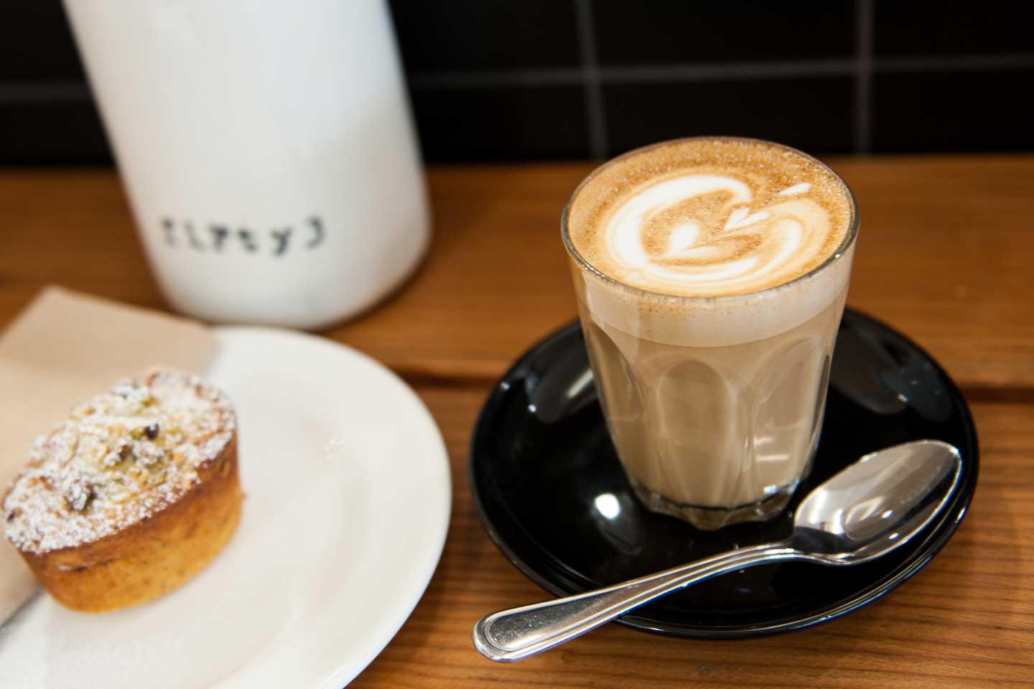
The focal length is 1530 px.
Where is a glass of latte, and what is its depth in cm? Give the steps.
Pixel: (714, 317)
Endpoints: (707, 138), (716, 528)
Size in pixels = sqrt((716 - 707)^2 + (528 - 138)^2) = 390 px
True size: about 10.6 cm
Distance = focal length * true size / size in pixels = 1530 * 10.6 / 390 = 41.6 cm
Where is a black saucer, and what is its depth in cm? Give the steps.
Pixel: (598, 550)
Endpoints: (474, 500), (974, 471)
Size in pixels = sqrt((974 - 474)^2 + (500 - 471)^2) = 501 px
True size: about 14.6 cm
Distance = focal length * true size / size in pixels = 1530 * 14.6 / 501 = 44.6 cm
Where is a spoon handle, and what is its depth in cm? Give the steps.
Pixel: (601, 604)
Endpoints: (477, 644), (799, 552)
Size in pixels = sqrt((799 - 477)^2 + (644 - 552)^2) = 335 px
True size: about 8.6 cm
Distance = focal length * true size / size in pixels = 1530 * 8.6 / 335 = 39.3 cm
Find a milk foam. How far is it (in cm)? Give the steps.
Pixel: (711, 240)
Endpoints: (569, 248), (852, 237)
Size in pixels = sqrt((852 - 569)^2 + (248 - 237)^2) = 283 px
True size: about 7.6 cm
Distance = focal length * true size / size in pixels = 1530 * 7.6 / 283 = 41.1 cm
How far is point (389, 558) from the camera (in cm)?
43.0
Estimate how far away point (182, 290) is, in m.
0.548
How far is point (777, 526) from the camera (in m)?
0.433
